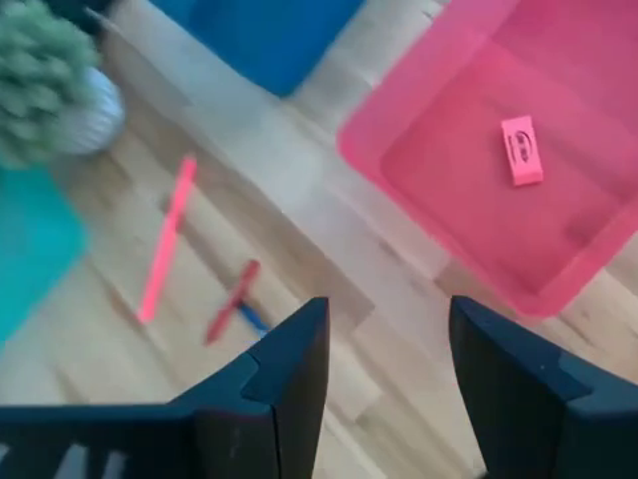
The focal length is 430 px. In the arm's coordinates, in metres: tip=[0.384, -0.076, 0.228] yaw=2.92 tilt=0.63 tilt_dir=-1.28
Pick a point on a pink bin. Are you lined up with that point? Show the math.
Pink bin: pixel (612, 159)
Where the gripper would land if it went straight down: (473, 318)
Offset right in the image ≈ 0.104 m
Offset up in the image ≈ 0.114 m
Image right, in the arm's axes = (cos(yaw), sin(yaw)) = (cos(2.92), sin(2.92)) = (-0.976, 0.220)
Image up, in the arm's axes = (-sin(yaw), cos(yaw)) = (-0.220, -0.976)
Move = offset right * image right + offset up * image up = 0.104 * (-0.976, 0.220) + 0.114 * (-0.220, -0.976) = (-0.127, -0.088) m
New position = tip + move = (0.384, -0.076) + (-0.127, -0.088) = (0.257, -0.164) m
Distance to move = sqrt((-0.127)^2 + (-0.088)^2) = 0.155 m
Lined up (within 0.02 m)? 0.155 >= 0.02, so no
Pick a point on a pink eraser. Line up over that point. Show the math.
Pink eraser: pixel (521, 151)
Where the gripper would land if it went straight down: (473, 318)
Offset right in the image ≈ 0.043 m
Offset up in the image ≈ 0.123 m
Image right, in the arm's axes = (cos(yaw), sin(yaw)) = (cos(2.92), sin(2.92)) = (-0.976, 0.220)
Image up, in the arm's axes = (-sin(yaw), cos(yaw)) = (-0.220, -0.976)
Move = offset right * image right + offset up * image up = 0.043 * (-0.976, 0.220) + 0.123 * (-0.220, -0.976) = (-0.069, -0.111) m
New position = tip + move = (0.384, -0.076) + (-0.069, -0.111) = (0.315, -0.187) m
Distance to move = sqrt((-0.069)^2 + (-0.111)^2) = 0.131 m
Lined up before moving (within 0.02 m)? 0.131 >= 0.02, so no
